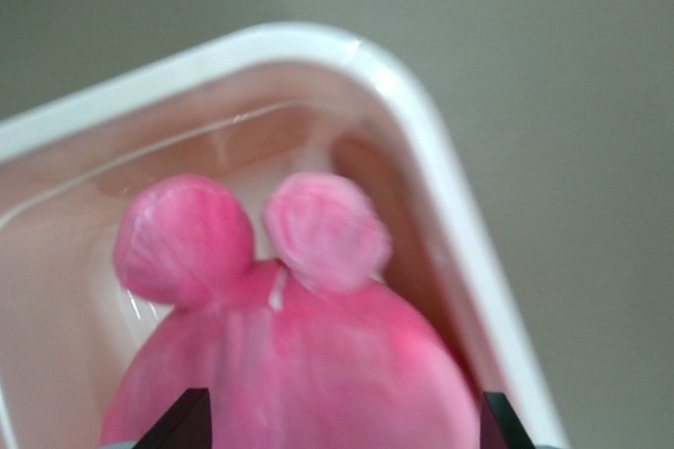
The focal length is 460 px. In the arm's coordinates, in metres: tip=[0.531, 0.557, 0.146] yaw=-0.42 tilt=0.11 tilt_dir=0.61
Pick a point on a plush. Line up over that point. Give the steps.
Plush: pixel (345, 417)
Where the gripper would land: (350, 390)
Error right in the image: about -0.002 m
Error up in the image: about -0.010 m
Image right, in the arm's axes = (cos(yaw), sin(yaw)) = (cos(-0.42), sin(-0.42)) = (0.913, -0.408)
Image up, in the arm's axes = (-sin(yaw), cos(yaw)) = (0.408, 0.913)
Move = error right * image right + error up * image up = -0.002 * (0.913, -0.408) + (-0.010) * (0.408, 0.913) = (-0.006, -0.008) m
Goal = tip + move = (0.531, 0.557) + (-0.006, -0.008) = (0.525, 0.549) m
Distance to move = sqrt((-0.006)^2 + (-0.008)^2) = 0.010 m
Lined up to begin with (within 0.02 m)? 0.010 < 0.02, so yes
